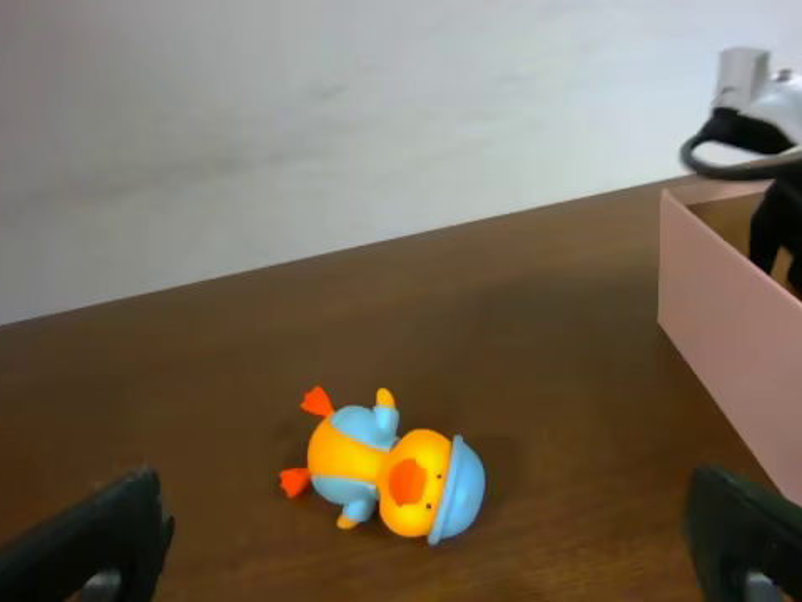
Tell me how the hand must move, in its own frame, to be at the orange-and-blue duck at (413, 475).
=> 0.9 centimetres left, 12.4 centimetres down, 13.3 centimetres forward
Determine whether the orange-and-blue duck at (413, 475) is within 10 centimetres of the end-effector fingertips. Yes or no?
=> no
